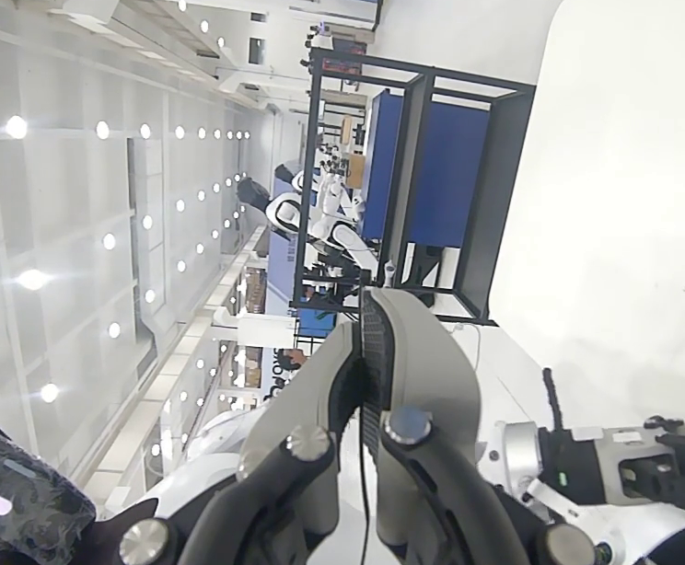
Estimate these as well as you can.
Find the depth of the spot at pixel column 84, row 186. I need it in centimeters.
429.2cm.
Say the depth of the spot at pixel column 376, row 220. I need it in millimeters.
2031mm.
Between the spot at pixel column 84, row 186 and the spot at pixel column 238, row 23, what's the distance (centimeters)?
313.8cm.
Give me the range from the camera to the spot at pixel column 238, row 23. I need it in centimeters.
579.9cm.
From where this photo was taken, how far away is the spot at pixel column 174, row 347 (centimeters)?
547.0cm.
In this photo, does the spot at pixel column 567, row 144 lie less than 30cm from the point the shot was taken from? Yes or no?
No.
